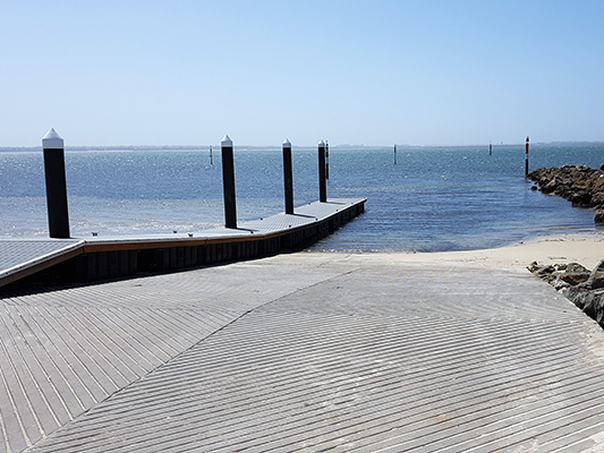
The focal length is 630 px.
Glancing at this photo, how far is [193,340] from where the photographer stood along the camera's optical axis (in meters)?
5.97

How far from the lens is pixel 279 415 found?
4325mm

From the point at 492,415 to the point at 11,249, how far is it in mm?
7340

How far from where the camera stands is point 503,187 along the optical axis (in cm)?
4841

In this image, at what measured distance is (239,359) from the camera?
17.8 ft

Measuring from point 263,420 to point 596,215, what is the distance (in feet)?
79.1

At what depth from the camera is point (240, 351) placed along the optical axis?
5.62m

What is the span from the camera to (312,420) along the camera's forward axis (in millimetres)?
4238

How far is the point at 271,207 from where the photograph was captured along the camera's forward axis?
111ft

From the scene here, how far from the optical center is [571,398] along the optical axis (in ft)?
15.1

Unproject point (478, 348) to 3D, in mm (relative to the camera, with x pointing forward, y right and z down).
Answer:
(5645, 1605, 1106)

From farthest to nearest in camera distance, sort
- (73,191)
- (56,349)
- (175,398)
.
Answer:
(73,191) > (56,349) > (175,398)

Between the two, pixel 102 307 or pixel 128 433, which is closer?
pixel 128 433

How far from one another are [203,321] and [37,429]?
2.70 metres

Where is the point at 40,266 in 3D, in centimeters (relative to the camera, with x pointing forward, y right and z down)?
(846, -350, 54)

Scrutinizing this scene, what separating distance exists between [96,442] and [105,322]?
271 cm

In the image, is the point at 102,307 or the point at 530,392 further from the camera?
the point at 102,307

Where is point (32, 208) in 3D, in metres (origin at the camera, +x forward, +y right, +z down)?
(34.69, -14.80, -0.96)

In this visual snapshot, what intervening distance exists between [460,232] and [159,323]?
59.5ft

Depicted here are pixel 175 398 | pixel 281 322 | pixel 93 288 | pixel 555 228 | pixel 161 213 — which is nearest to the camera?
pixel 175 398

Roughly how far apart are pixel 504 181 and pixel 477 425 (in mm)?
54790

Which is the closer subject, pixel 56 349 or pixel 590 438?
pixel 590 438

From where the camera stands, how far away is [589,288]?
8.18 metres
